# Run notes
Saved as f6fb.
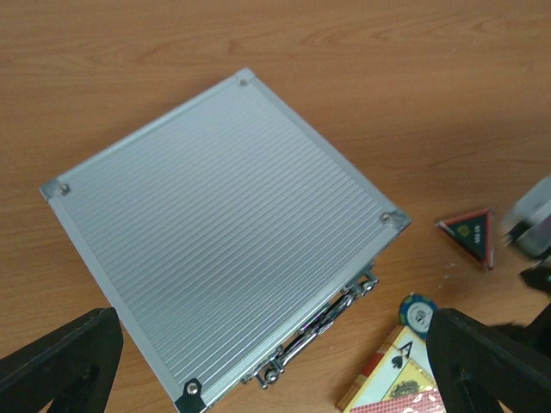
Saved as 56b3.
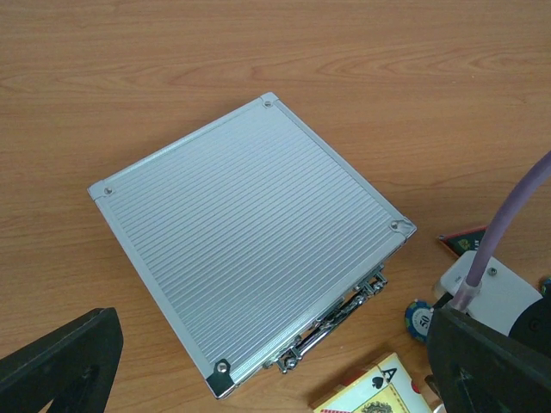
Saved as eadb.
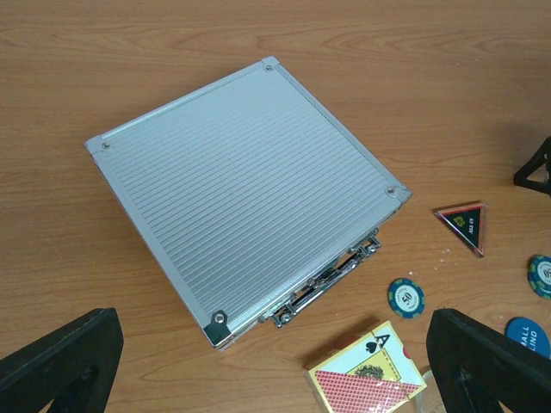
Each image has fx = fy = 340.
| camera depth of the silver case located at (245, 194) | 0.274 m. |
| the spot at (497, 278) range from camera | 0.369 m. |
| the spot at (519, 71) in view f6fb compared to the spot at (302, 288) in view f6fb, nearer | The spot at (302, 288) in view f6fb. |
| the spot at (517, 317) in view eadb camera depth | 0.356 m. |
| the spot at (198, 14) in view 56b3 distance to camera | 0.480 m. |
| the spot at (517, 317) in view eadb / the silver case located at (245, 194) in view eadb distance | 0.322 m. |
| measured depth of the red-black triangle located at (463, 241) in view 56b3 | 0.376 m. |
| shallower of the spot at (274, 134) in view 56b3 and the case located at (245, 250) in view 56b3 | The case located at (245, 250) in view 56b3. |
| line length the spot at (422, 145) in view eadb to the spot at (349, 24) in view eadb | 0.207 m. |
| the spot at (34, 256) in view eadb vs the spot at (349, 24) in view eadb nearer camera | The spot at (34, 256) in view eadb. |
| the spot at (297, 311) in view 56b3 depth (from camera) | 0.248 m. |
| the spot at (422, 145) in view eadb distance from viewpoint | 0.419 m. |
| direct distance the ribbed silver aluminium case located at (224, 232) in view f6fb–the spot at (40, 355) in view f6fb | 0.180 m. |
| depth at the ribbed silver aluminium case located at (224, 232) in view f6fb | 0.244 m. |
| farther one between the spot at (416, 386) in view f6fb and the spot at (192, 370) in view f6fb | The spot at (416, 386) in view f6fb. |
